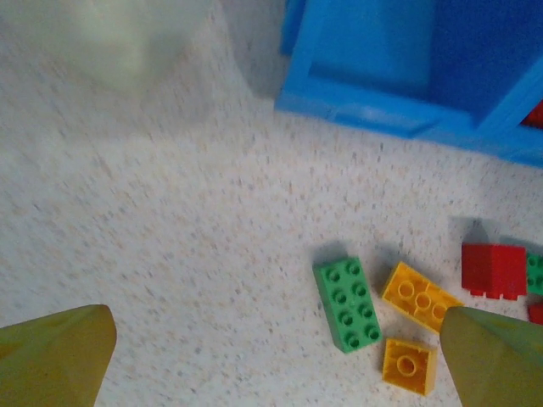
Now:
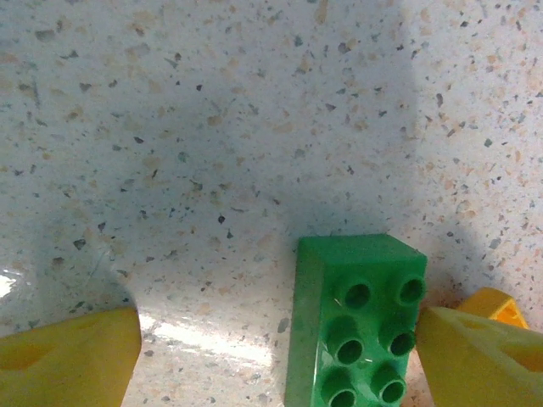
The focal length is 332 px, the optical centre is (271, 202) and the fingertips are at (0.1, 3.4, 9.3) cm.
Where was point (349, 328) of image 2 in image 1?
[339, 291]
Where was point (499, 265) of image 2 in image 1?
[409, 253]
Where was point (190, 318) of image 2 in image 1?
[282, 311]
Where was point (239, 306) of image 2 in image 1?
[299, 301]
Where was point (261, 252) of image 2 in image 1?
[299, 277]
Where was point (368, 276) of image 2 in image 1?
[337, 269]
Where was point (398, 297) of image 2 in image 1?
[351, 273]
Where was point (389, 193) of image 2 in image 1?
[341, 239]
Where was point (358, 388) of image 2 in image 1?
[353, 315]
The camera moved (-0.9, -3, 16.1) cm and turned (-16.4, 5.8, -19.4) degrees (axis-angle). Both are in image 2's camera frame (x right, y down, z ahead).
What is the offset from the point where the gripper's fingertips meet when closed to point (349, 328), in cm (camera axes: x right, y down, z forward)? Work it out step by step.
In image 1: (339, 291)
Lens distortion: small
Without the rotation = (339, 291) rotated by (16.4, -5.8, 19.4) degrees = (287, 206)
Shift in y = 206 - 328 = -122 px
Pixels from centre = 206 - 202 = 4 px
Depth = (focal length · move down - pixels from centre · move ahead) / shift = (332 · (-3) - 4 · 16.1) / (-122) = (-996 - 64.4) / (-122) = -1060.4 / (-122) = 8.7 cm
Right of the camera = (x - centre x) · depth / focal length = (349 - 271) · 8.7 / 332 = 2.0 cm
Down from the camera = (y - centre y) · depth / focal length = (328 - 202) · 8.7 / 332 = 3.3 cm
Offset = (right, down, depth) - fingertips = (2.0, 3.3, 8.7) - (0.1, 3.4, 9.3) = (1.9, -0.1, -0.6) cm
Would closing now pinch that exact spot? yes
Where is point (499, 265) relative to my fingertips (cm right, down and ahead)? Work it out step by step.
In image 1: (409, 253)
Lens distortion: small
Without the rotation = (409, 253) rotated by (16.4, -5.8, 19.4) degrees = (361, 194)
Shift in x = 361 - 499 = -138 px
Pixels from centre = 361 - 271 = 90 px
Depth = (focal length · move right - pixels from centre · move ahead) / shift = (332 · (-0.9) - 90 · 16.1) / (-138) = (-298.8 - 1449) / (-138) = -1747.8 / (-138) = 12.7 cm
Right of the camera ≈ 8.9 cm
Down from the camera ≈ 2.4 cm
Offset = (right, down, depth) - fingertips = (8.9, 2.4, 12.7) - (0.1, 3.4, 9.3) = (8.8, -1.0, 3.4) cm
Would closing now pinch that exact spot? no
